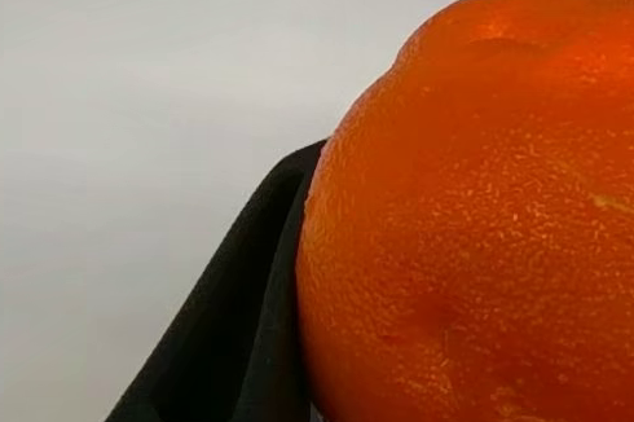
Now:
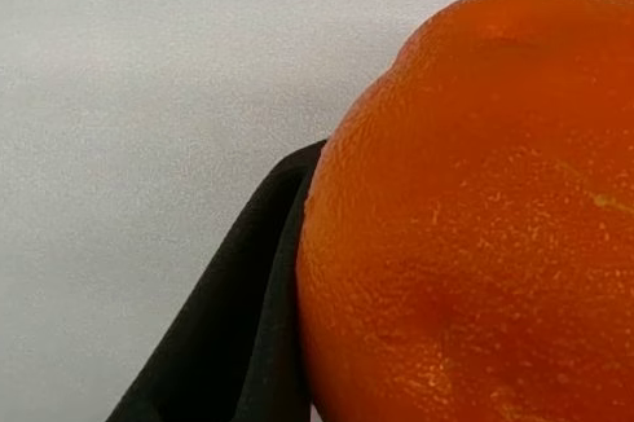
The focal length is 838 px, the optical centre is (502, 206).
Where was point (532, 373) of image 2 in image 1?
moved
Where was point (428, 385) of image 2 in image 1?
moved
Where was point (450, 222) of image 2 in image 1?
moved
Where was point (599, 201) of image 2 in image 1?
moved
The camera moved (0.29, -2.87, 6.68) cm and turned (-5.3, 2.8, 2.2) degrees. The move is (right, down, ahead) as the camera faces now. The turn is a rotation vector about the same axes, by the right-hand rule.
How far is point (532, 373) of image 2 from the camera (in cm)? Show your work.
Same point in image 1: it moved, so can't triangulate
Estimated depth: about 7.9 cm
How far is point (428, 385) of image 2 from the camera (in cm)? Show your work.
Same point in image 1: it moved, so can't triangulate
Estimated depth: about 8.3 cm
